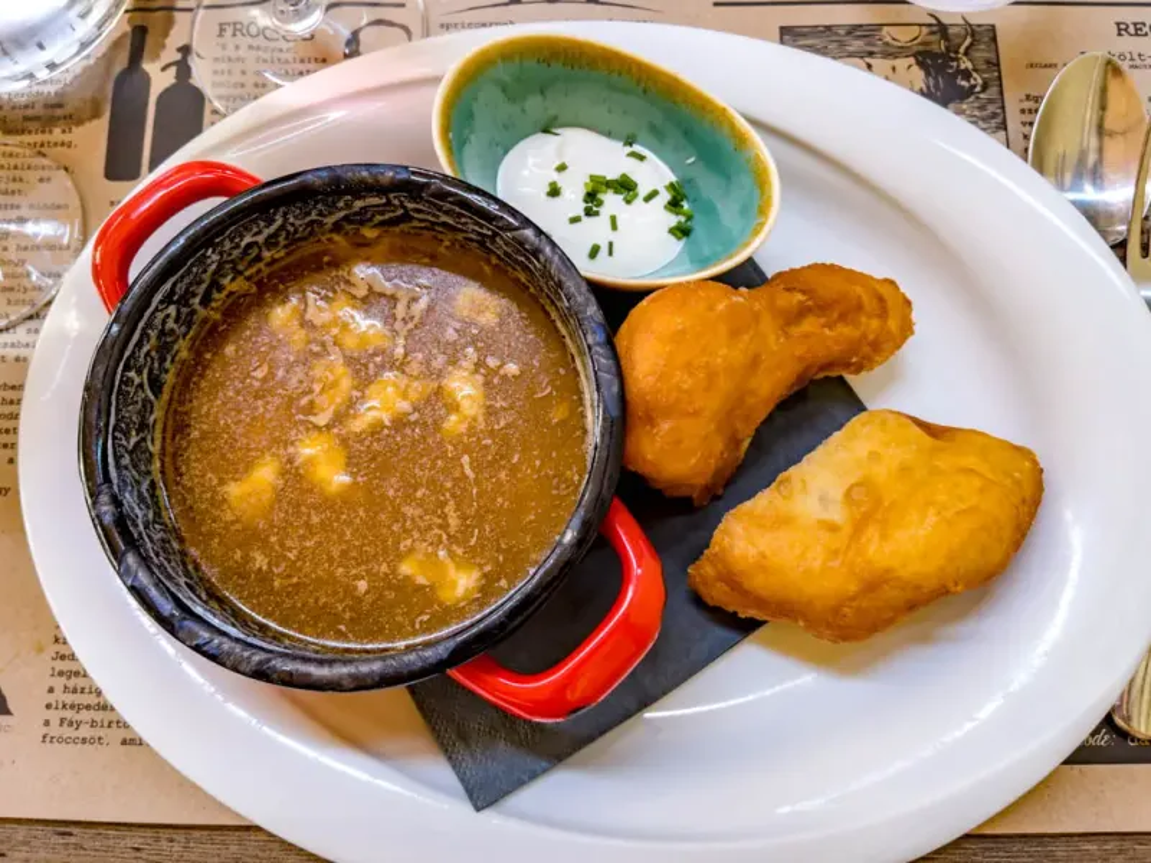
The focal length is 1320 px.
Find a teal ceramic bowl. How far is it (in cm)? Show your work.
Position in the image: (613, 111)
Edges: (449, 71), (777, 209)
Size in pixels = sqrt((777 - 449)**2 + (209 - 71)**2) = 356 px
Physical size ~ 10.0 cm
Depth = focal length * physical size / size in pixels = 1320 * 10.0 / 356 = 37.1 cm
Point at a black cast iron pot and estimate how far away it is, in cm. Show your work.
Position in the image: (200, 288)
Edges: (110, 219), (619, 681)
Size in pixels = sqrt((619 - 110)**2 + (681 - 219)**2) = 687 px
Physical size ~ 16.6 cm
Depth = focal length * physical size / size in pixels = 1320 * 16.6 / 687 = 31.9 cm
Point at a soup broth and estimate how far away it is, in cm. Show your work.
Position in the image: (374, 439)
Edges: (176, 525), (570, 353)
Size in pixels = sqrt((570 - 176)**2 + (525 - 353)**2) = 430 px
Physical size ~ 10.9 cm
Depth = focal length * physical size / size in pixels = 1320 * 10.9 / 430 = 33.5 cm
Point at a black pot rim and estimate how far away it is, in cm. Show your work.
Position in the image: (350, 660)
Edges: (99, 535), (617, 363)
Size in pixels = sqrt((617 - 99)**2 + (535 - 363)**2) = 546 px
Physical size ~ 12.7 cm
Depth = focal length * physical size / size in pixels = 1320 * 12.7 / 546 = 30.7 cm
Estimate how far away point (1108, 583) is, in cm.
34.7
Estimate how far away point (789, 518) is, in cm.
34.3
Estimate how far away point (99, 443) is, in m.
0.312
